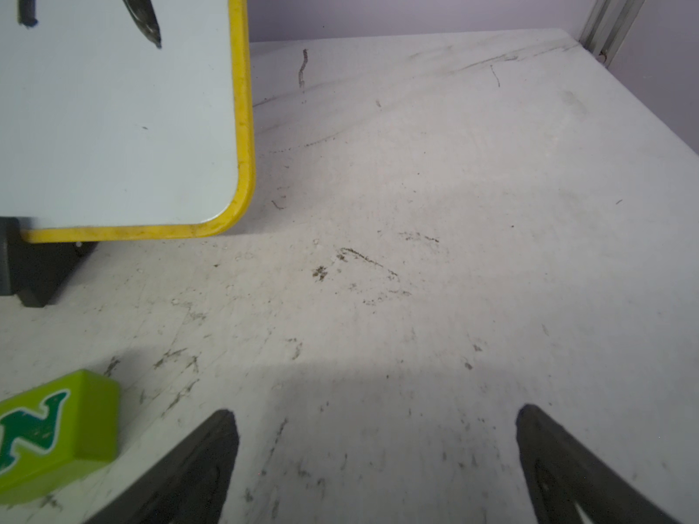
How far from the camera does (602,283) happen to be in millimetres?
139

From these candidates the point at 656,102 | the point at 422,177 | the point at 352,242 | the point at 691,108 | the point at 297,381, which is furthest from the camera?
the point at 656,102

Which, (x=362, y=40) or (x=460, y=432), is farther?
(x=362, y=40)

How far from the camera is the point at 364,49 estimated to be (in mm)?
291

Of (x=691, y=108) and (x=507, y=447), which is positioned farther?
(x=691, y=108)

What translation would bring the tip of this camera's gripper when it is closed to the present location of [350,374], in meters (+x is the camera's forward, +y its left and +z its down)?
(0.031, 0.007, -0.005)

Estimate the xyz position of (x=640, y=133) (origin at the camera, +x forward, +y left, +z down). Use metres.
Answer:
(0.199, -0.215, -0.088)

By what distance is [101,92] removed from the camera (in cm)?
13.2

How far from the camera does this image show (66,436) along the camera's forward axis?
0.339 ft

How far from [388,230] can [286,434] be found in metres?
0.104

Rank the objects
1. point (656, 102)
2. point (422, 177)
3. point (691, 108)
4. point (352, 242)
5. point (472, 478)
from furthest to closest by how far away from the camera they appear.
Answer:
point (656, 102), point (691, 108), point (422, 177), point (352, 242), point (472, 478)

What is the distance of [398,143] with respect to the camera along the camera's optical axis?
20.8cm

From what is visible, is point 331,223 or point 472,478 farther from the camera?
point 331,223

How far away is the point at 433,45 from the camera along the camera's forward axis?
0.951 feet

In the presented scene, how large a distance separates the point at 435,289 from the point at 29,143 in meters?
0.190

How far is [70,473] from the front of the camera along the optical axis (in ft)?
0.353

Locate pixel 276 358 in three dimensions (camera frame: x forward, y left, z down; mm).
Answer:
(133, 31, 39)

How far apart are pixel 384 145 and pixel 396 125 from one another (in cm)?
2.6

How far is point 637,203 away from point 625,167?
0.032 metres

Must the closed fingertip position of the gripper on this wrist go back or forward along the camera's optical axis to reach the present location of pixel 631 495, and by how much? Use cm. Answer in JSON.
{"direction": "back", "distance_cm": 3.9}

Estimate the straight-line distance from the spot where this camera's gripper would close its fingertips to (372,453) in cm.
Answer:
2.3

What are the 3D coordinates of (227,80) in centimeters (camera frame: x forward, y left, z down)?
(12.5, 5.0, -7.0)

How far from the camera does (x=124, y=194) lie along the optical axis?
0.438 ft

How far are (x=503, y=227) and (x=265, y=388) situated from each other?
14.4 cm

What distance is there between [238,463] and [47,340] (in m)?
0.107

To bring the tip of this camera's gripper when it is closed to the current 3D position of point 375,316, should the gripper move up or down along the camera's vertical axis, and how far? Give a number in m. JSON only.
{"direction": "up", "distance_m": 0.025}

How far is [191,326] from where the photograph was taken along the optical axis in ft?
0.470
